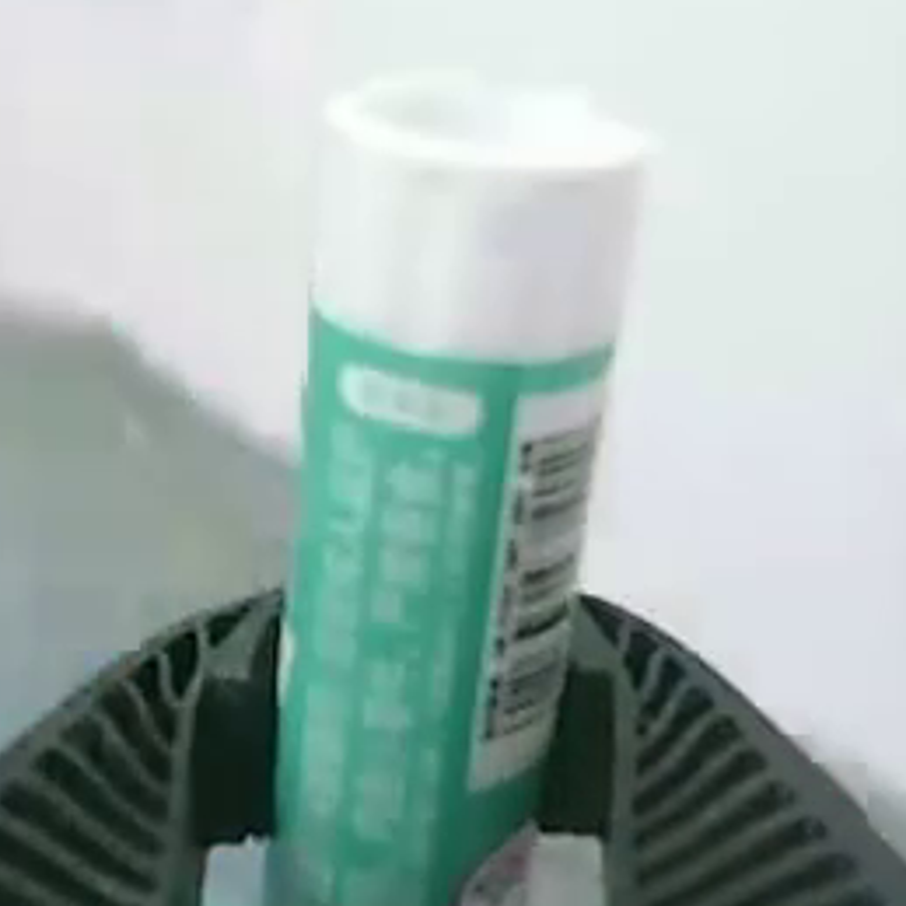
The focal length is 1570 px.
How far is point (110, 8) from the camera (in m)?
0.661
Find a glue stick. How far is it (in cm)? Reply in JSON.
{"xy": [470, 253], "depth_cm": 9.6}
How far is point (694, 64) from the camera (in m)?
0.495
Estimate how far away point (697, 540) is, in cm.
54.4
